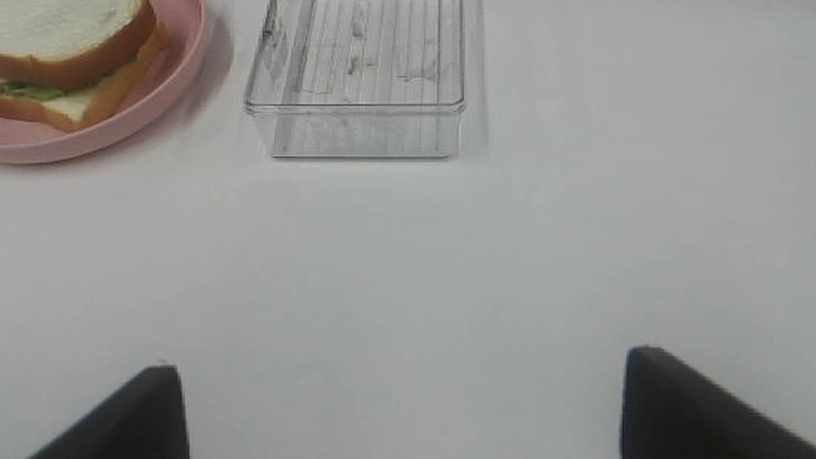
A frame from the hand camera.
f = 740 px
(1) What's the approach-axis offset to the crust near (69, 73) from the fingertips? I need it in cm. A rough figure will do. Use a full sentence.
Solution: Along where the gripper points, the separation between its tips and the crust near (69, 73) is 37 centimetres.
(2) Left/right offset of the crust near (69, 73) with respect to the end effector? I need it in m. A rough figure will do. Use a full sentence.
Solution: The side-to-side move that centers the gripper on the crust near (69, 73) is 0.20 metres left.
